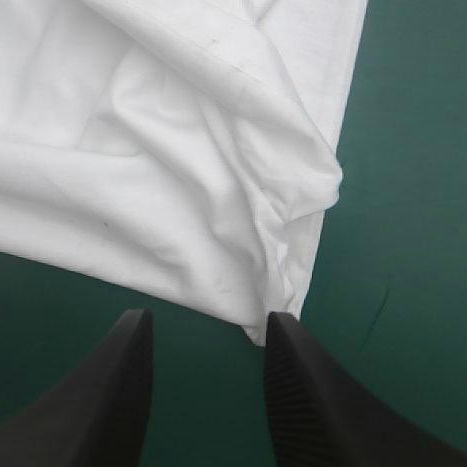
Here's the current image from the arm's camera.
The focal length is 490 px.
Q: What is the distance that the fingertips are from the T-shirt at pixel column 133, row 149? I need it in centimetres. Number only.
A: 14.6
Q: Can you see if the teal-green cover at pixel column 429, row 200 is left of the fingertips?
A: No.
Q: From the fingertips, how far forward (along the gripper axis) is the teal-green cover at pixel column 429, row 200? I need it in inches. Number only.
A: 5.0
